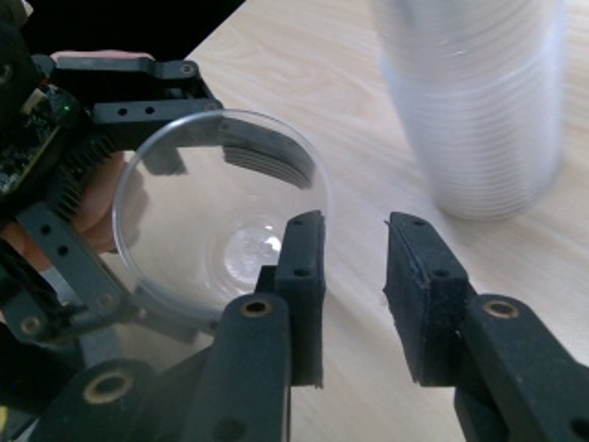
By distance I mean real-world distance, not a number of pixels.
point-to-point distance point x=23, y=284–point x=444, y=315: 5.0in
point x=50, y=181 camera distance: 5.9in
estimated depth of point x=444, y=315: 2.9in
